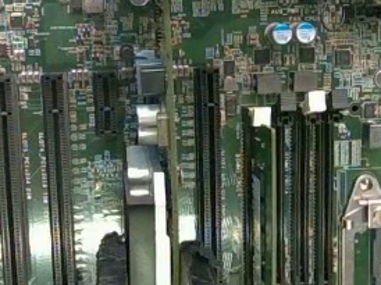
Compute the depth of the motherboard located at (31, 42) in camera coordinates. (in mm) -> 213 mm, roughly.
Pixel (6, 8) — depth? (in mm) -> Close to 209 mm.
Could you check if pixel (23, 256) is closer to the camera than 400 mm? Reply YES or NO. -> YES
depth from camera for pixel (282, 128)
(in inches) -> Close to 9.1 in.
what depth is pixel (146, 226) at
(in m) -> Close to 0.150 m.
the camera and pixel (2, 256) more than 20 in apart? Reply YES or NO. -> NO
